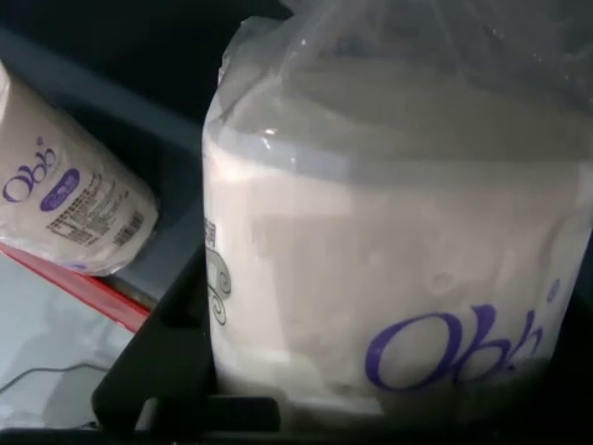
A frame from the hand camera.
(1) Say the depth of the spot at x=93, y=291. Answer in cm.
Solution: 30.6 cm
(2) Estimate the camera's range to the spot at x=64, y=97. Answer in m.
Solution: 0.379 m
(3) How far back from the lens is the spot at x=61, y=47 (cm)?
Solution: 40.3 cm
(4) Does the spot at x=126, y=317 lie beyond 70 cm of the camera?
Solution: nope
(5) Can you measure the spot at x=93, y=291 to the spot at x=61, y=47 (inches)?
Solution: 9.8 in
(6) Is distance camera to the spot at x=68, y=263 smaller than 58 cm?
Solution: yep
